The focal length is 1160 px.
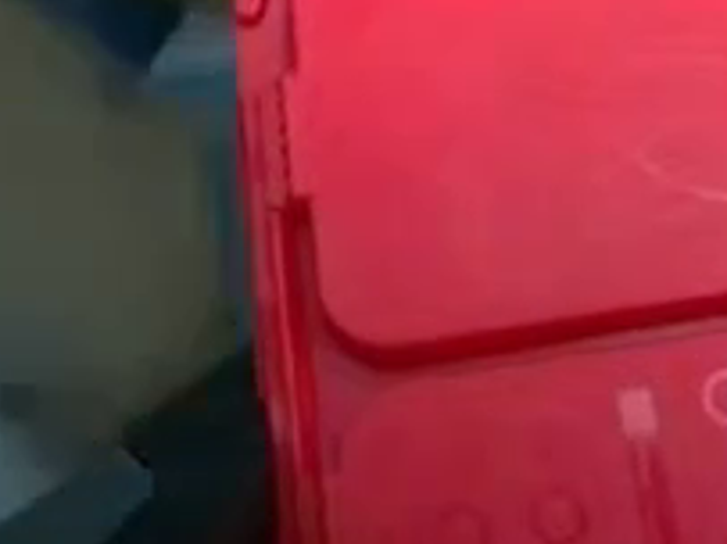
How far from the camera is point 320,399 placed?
0.076 m

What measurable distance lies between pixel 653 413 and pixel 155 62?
70.6 cm

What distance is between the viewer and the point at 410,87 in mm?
81

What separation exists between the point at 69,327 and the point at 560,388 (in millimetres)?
561

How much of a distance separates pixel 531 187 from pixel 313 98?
0.017m

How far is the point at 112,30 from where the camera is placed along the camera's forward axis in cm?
72.6

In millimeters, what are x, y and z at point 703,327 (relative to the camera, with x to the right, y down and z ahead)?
(22, 4, 74)

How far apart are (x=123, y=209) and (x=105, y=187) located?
0.050ft

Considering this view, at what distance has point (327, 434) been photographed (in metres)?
0.077

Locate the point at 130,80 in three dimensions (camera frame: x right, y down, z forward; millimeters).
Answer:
(-135, -114, 693)

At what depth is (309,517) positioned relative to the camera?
7.5 centimetres

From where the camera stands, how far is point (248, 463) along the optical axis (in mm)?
75

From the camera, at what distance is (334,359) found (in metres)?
0.077

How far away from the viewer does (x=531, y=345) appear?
0.249ft

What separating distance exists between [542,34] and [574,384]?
25 millimetres

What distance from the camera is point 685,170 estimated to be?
0.076m

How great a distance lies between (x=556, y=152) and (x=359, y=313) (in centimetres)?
1.7

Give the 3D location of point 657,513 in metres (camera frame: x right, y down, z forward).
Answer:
(0.018, 0.015, 0.071)

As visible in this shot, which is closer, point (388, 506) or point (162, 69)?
point (388, 506)
